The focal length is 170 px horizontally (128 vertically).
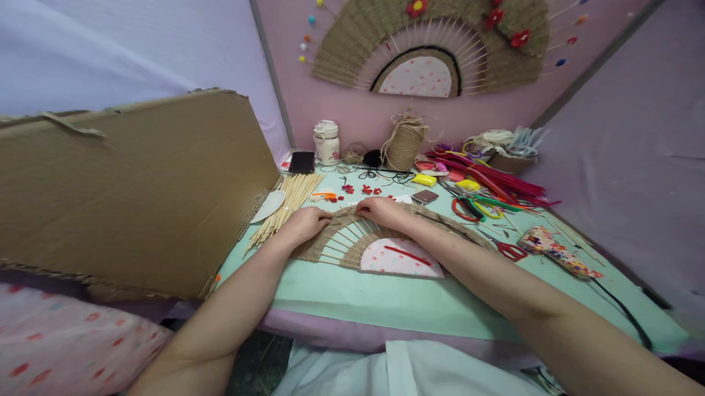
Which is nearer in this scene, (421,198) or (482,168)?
(421,198)

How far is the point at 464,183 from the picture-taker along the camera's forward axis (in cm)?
52.3

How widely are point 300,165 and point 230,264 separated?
58.6cm

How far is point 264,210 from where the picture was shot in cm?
42.9

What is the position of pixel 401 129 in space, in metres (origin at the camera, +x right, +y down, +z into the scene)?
(0.162, -0.255, 0.489)

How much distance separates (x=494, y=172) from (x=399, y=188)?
0.892 feet

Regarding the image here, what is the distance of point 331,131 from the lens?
53.3cm

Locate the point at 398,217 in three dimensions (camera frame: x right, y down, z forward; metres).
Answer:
(0.101, 0.049, 0.322)

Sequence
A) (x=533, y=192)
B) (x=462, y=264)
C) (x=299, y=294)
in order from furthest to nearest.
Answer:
(x=533, y=192) → (x=299, y=294) → (x=462, y=264)

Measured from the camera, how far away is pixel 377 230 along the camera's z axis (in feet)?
1.253

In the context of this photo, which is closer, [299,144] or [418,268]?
[418,268]

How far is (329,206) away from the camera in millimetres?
456

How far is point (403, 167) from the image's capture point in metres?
0.598

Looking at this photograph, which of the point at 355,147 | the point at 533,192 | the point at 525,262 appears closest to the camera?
the point at 525,262

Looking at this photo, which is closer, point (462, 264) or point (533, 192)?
point (462, 264)

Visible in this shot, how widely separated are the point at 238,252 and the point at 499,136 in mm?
761

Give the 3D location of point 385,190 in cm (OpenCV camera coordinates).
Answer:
(12.2, -2.7, 50.4)

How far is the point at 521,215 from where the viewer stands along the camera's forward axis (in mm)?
443

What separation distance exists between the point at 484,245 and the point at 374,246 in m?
0.231

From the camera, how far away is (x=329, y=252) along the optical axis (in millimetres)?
345

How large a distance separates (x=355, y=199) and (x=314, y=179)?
0.167 meters

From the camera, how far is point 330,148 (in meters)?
0.565

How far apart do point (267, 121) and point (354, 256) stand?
0.523 meters
